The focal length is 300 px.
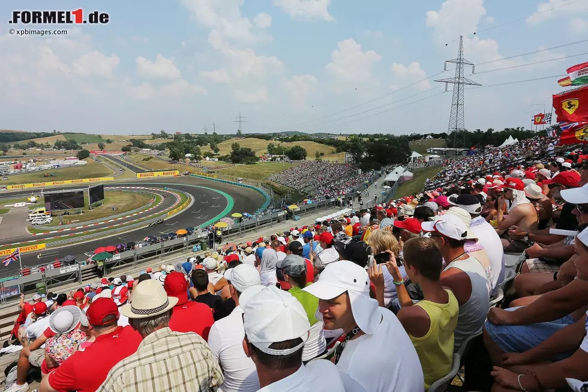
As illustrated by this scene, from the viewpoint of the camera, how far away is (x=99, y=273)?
1709cm

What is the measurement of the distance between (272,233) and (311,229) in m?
8.81

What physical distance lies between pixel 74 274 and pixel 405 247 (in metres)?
19.1

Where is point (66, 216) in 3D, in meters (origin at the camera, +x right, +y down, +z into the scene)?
(-30.59, 2.75, 40.97)

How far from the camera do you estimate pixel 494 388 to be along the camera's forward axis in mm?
2291

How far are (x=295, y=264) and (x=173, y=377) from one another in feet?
6.02

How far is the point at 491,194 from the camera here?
7895 mm

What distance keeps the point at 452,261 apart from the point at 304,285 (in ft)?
5.89

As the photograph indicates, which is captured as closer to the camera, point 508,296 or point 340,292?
point 340,292

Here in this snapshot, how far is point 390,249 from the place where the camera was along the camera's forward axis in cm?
464

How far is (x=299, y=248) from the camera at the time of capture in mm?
6535

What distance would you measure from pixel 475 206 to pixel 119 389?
569 cm

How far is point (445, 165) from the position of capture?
47.6m

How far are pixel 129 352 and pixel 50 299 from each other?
368 inches

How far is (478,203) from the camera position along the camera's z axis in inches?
216

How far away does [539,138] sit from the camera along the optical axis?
42.0 meters

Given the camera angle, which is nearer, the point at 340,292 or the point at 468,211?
the point at 340,292

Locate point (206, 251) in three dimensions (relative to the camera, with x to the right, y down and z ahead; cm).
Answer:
(-580, 367, 2022)

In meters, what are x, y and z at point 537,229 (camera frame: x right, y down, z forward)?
(4.61, 0.63, 5.77)

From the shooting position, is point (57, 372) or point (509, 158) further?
point (509, 158)

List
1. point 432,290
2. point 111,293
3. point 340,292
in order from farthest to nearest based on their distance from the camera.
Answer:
point 111,293
point 432,290
point 340,292

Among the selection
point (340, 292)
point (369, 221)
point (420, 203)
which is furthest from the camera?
point (369, 221)

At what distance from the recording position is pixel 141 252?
1856cm
